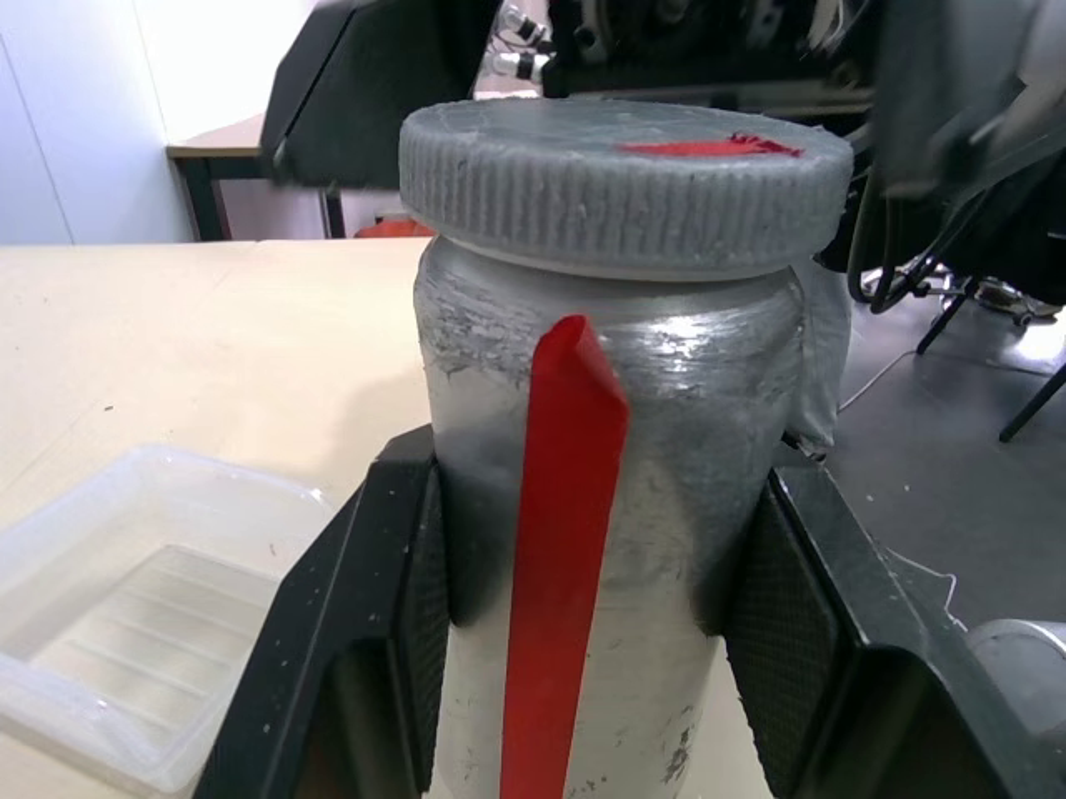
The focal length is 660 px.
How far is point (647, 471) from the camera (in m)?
0.07
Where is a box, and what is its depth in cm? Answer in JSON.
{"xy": [100, 668], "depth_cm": 22.2}
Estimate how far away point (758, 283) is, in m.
0.07
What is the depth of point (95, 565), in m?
0.26
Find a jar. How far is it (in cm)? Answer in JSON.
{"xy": [667, 433], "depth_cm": 6.3}
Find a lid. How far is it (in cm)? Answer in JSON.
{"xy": [625, 185], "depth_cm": 5.5}
